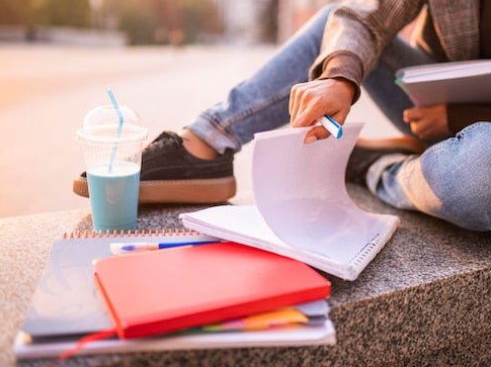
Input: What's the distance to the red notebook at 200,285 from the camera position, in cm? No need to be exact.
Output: Maybe 71 centimeters.
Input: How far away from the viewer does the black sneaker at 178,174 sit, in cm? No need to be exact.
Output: 97 centimeters from the camera.
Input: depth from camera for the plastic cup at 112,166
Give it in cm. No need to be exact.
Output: 87 centimeters, roughly.
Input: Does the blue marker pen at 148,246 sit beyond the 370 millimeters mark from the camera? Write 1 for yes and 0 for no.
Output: 1
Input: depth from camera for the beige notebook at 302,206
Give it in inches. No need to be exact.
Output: Depth: 33 inches.
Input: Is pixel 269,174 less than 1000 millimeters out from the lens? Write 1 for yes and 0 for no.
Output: 1
